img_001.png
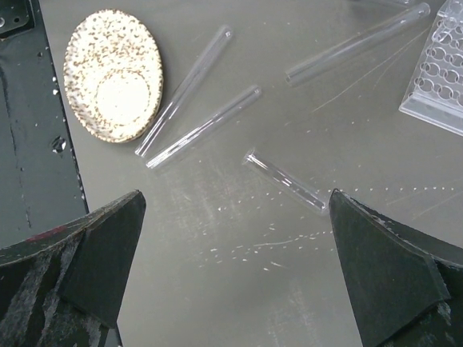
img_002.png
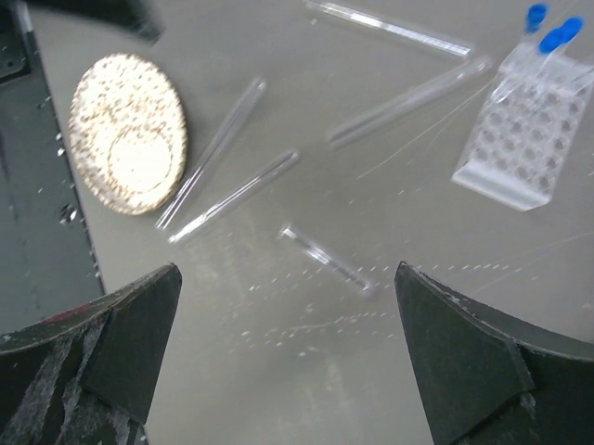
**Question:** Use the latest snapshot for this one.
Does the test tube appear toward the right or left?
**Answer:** right

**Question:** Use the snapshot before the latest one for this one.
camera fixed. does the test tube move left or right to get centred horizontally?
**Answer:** left

